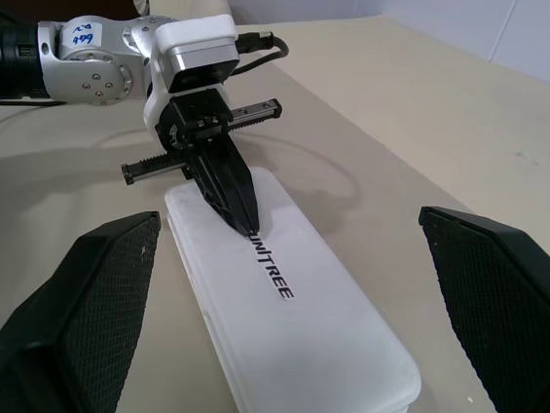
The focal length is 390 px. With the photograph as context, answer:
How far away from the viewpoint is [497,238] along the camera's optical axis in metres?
0.076

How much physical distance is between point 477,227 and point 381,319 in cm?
14.8

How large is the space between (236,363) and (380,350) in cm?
7.6

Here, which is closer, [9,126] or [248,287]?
[248,287]

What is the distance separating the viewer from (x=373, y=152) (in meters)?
0.391

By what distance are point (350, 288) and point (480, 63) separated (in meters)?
0.593

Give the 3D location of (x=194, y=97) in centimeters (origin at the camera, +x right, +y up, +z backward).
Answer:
(-5.2, 7.0, -24.4)

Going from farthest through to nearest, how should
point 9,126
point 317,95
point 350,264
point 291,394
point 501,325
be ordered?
point 317,95 > point 9,126 > point 350,264 > point 291,394 > point 501,325

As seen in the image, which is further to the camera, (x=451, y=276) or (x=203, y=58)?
(x=203, y=58)

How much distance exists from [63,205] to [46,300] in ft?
0.882

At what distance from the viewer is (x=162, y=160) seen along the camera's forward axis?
0.883 feet

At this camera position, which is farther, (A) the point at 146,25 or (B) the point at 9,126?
(B) the point at 9,126

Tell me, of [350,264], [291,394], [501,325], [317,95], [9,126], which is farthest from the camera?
[317,95]

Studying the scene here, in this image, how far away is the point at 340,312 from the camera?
0.218 metres

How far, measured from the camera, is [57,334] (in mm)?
55

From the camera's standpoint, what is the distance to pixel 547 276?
0.218 feet

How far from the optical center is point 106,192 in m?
0.308

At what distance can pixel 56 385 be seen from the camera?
0.057m

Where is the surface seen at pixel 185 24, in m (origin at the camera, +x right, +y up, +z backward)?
(-0.051, 0.103, -0.211)

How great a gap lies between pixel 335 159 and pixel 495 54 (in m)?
0.465

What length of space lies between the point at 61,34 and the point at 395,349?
299 mm

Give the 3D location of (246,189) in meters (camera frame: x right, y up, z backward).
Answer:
(-0.019, 0.011, -0.253)

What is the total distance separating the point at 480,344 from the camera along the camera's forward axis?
0.256 feet
